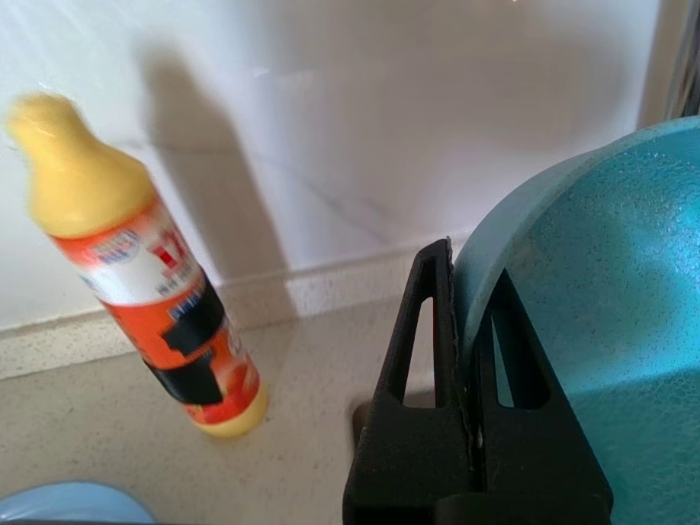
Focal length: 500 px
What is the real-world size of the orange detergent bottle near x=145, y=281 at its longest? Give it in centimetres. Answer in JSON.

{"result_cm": 23.6}

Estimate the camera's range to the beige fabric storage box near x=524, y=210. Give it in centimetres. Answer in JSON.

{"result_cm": null}

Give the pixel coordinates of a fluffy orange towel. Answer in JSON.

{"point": null}

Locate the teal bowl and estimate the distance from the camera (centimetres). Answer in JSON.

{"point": [687, 327], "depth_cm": 17.5}

